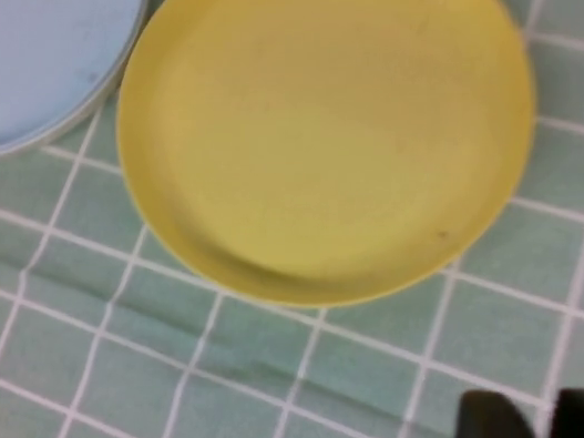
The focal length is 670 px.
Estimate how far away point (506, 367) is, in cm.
28.8
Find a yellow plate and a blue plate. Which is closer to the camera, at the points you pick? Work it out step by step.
Yellow plate: at (325, 133), depth ≈ 32.6 cm
Blue plate: at (17, 55), depth ≈ 37.1 cm
Compare the depths: 32.6 < 37.1
Closer: yellow plate
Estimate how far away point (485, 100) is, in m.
0.312
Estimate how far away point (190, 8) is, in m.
0.349
